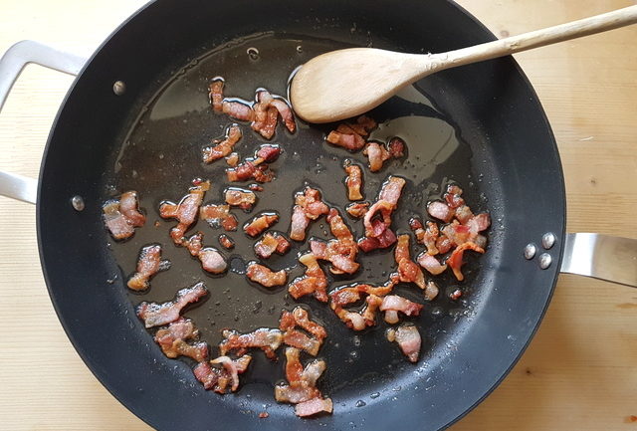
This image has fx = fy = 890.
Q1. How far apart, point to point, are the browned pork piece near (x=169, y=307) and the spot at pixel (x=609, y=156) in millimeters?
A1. approx 286 millimetres

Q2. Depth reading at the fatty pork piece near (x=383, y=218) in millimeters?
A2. I'd say 545 millimetres.

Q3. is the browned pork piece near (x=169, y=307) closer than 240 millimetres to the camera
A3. No

